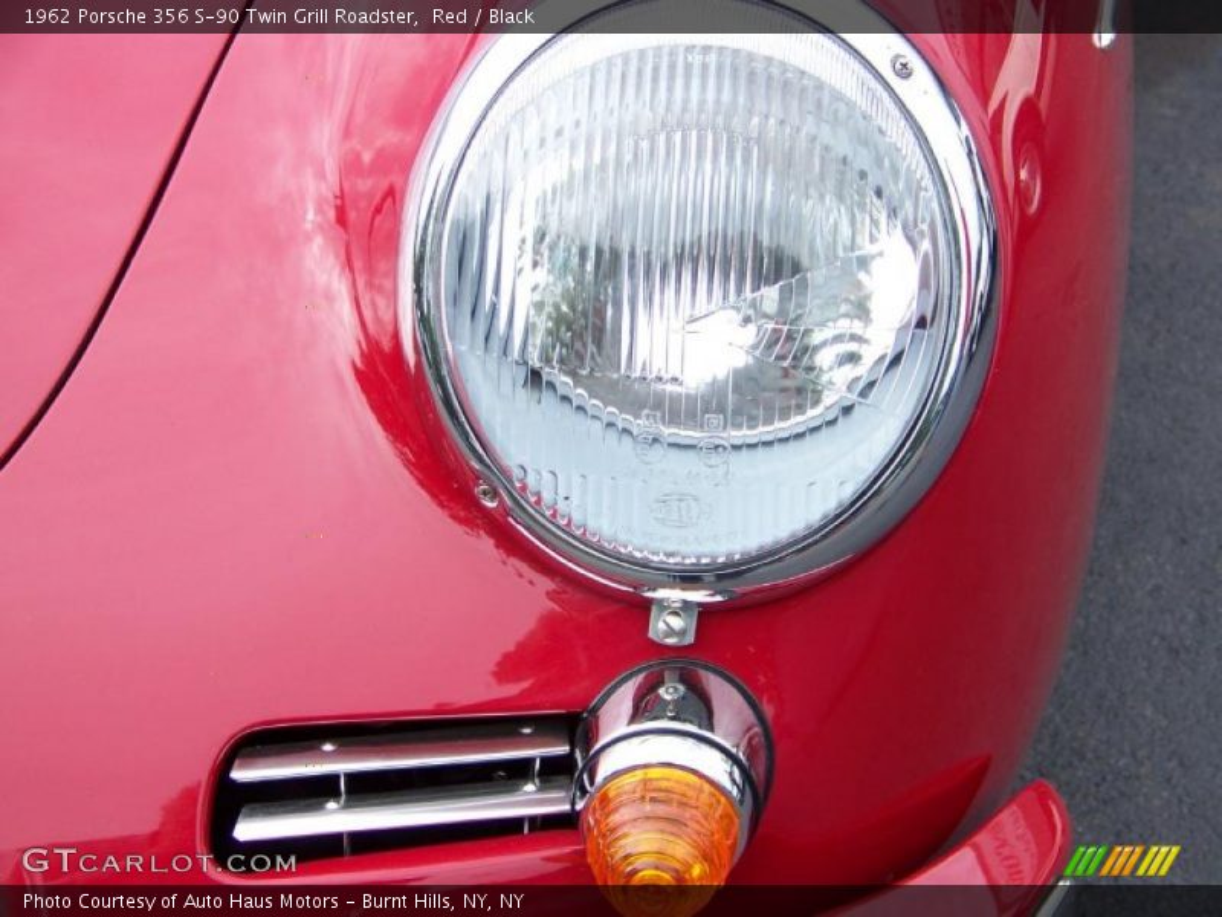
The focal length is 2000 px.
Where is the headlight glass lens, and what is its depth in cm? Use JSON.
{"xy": [694, 291], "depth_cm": 60.2}
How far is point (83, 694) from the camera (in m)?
0.620
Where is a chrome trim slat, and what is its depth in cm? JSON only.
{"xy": [405, 810], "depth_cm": 63.0}
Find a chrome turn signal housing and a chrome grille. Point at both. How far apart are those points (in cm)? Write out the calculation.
Chrome turn signal housing: pixel (669, 780), depth ~ 60.8 cm
Chrome grille: pixel (391, 784), depth ~ 65.6 cm
Difference in the image plane ~ 9.0 cm
Depth difference = 65.6 - 60.8 = 4.8 cm
Straight-line distance = sqrt(difference in the image plane**2 + depth difference**2) = sqrt(9.0**2 + 4.8**2) = 10.2 cm
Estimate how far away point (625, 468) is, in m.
0.611
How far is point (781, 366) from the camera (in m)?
0.600
